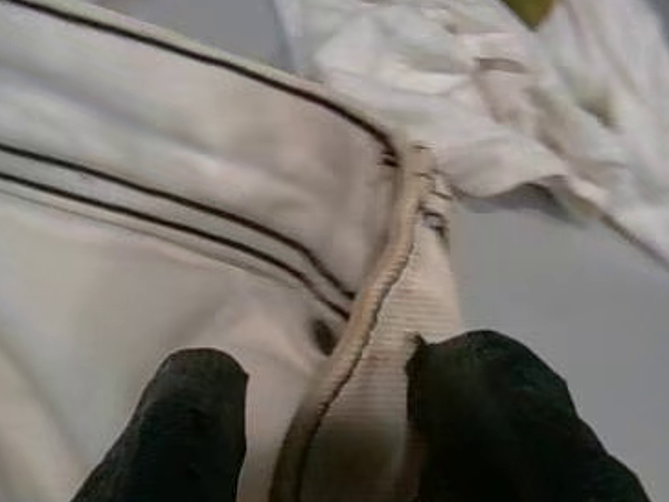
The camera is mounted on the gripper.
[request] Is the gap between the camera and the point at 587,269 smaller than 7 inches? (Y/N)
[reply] N
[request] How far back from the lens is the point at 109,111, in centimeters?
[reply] 15 centimeters
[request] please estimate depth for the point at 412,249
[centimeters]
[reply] 12 centimeters
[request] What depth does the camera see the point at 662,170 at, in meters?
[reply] 0.34 meters
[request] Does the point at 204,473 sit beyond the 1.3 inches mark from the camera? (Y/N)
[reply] Y
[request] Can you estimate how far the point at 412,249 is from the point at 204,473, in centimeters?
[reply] 6 centimeters
